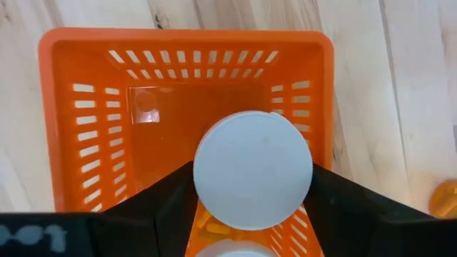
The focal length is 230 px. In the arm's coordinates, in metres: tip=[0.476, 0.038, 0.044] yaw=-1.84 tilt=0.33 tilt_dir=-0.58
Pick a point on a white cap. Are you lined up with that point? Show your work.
White cap: pixel (253, 161)
Going straight down, the gripper lands at: (251, 171)
Offset right in the picture ≈ -0.006 m
Offset up in the picture ≈ 0.011 m
Picture right, in the arm's axes = (cos(yaw), sin(yaw)) = (cos(-1.84), sin(-1.84)) = (-0.266, -0.964)
Picture up, in the arm's axes = (-sin(yaw), cos(yaw)) = (0.964, -0.266)
Move = offset right × picture right + offset up × picture up = -0.006 × (-0.266, -0.964) + 0.011 × (0.964, -0.266) = (0.012, 0.003) m
Goal = tip + move = (0.476, 0.038) + (0.012, 0.003) = (0.488, 0.041) m
Distance to move = √(0.012² + 0.003²) = 0.012 m
Lined up (within 0.02 m)? 0.012 < 0.02, so yes
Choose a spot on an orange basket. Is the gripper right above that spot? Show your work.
Orange basket: pixel (141, 86)
Going straight down, the gripper lands at: (251, 171)
Offset right in the picture ≈ -0.060 m
Offset up in the picture ≈ 0.046 m
Picture right, in the arm's axes = (cos(yaw), sin(yaw)) = (cos(-1.84), sin(-1.84)) = (-0.266, -0.964)
Picture up, in the arm's axes = (-sin(yaw), cos(yaw)) = (0.964, -0.266)
Move = offset right × picture right + offset up × picture up = -0.060 × (-0.266, -0.964) + 0.046 × (0.964, -0.266) = (0.060, 0.046) m
Goal = tip + move = (0.476, 0.038) + (0.060, 0.046) = (0.536, 0.084) m
Distance to move = √(0.060² + 0.046²) = 0.076 m
Lined up (within 0.02 m)? 0.076 ≥ 0.02, so no
